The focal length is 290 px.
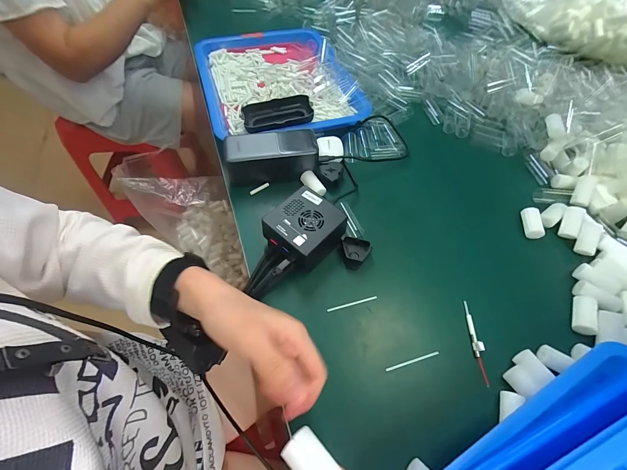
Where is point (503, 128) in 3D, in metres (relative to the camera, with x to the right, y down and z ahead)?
(0.328, -0.184, 0.497)

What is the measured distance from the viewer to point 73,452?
0.174 meters

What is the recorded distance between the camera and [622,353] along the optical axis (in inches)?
10.14

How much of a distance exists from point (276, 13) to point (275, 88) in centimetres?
37.4

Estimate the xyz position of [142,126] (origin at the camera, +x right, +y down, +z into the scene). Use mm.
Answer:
(-484, -307, 817)

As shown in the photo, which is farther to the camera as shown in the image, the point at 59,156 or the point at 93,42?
the point at 59,156

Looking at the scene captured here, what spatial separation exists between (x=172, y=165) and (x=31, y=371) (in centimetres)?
88.0

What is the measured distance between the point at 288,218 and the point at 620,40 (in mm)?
804

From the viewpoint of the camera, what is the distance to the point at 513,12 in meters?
0.727

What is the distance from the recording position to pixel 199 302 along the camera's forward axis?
221 mm

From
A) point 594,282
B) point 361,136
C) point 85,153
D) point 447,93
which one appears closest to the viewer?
point 594,282

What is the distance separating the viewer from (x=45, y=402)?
0.169 m

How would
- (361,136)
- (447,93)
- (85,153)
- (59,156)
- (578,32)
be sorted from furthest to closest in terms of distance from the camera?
1. (59,156)
2. (85,153)
3. (578,32)
4. (447,93)
5. (361,136)

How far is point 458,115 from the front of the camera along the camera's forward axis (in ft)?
1.698

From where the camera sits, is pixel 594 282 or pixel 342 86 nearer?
pixel 594 282

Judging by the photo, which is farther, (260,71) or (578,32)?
(578,32)

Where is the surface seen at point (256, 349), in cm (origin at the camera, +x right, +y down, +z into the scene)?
(-3.7, 7.5, 18.8)

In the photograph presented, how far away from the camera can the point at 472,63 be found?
1.821 ft

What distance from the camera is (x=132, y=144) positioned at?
2.652 ft

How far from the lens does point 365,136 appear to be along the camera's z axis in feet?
1.631

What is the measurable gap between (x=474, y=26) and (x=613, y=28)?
0.268m

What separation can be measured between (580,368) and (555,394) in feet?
0.127

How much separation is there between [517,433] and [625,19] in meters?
0.844
